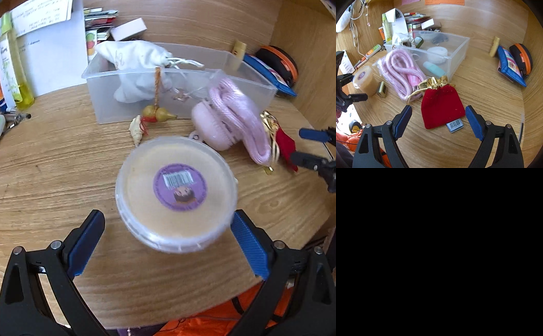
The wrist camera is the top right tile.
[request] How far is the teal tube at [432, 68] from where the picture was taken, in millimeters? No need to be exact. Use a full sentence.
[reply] The z-distance from the camera to the teal tube at [432, 68] is 178 mm.
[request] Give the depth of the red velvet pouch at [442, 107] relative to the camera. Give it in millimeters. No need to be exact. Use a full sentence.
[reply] The red velvet pouch at [442, 107] has a depth from the camera of 139 mm.
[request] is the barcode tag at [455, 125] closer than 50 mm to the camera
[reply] nope
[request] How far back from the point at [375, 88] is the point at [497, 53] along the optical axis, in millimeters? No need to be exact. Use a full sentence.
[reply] The depth of the point at [497, 53] exceeds that of the point at [375, 88] by 109 mm.
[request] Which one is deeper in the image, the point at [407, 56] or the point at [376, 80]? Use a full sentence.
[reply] Out of the point at [376, 80] and the point at [407, 56], the one further from the camera is the point at [376, 80].
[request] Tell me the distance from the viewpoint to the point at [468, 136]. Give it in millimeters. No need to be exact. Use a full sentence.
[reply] The distance between the lens and the point at [468, 136] is 119 mm.
